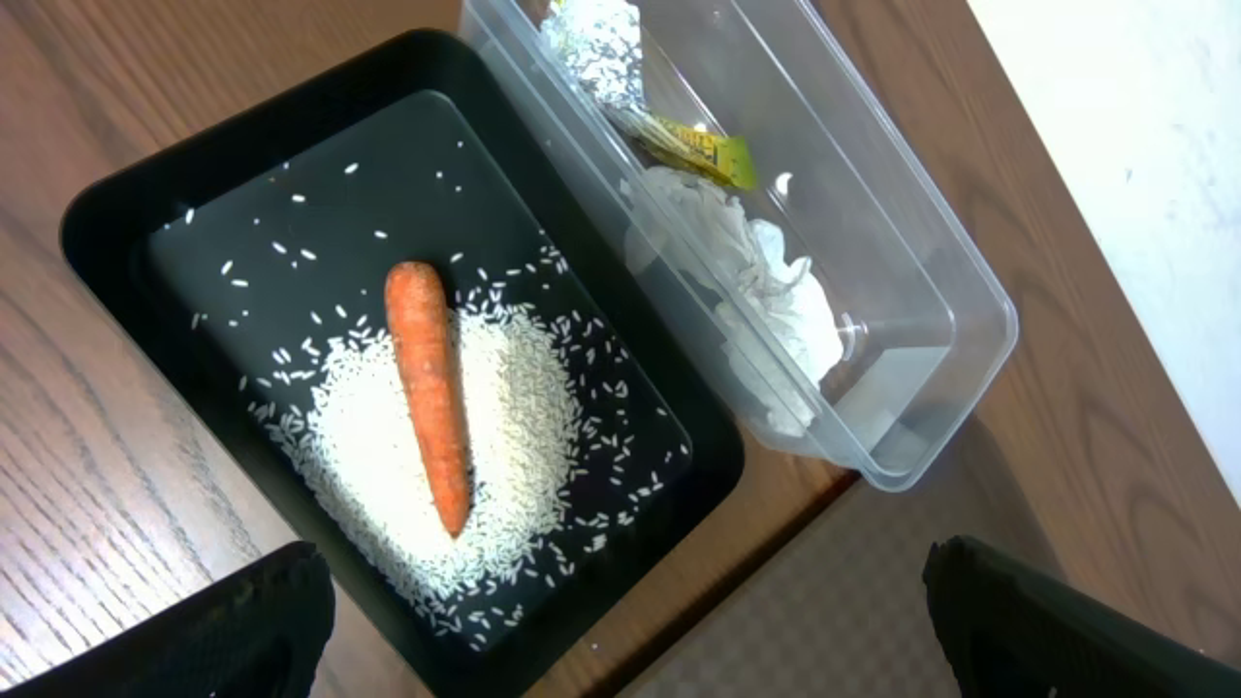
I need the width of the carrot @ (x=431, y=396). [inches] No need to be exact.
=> 1 in
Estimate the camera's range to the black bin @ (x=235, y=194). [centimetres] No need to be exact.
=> 29 cm
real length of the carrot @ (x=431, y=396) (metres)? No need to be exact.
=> 0.13 m
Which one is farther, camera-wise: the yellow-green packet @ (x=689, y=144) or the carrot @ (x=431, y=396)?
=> the yellow-green packet
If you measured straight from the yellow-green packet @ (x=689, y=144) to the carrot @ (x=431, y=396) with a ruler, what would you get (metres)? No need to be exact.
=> 0.19 m
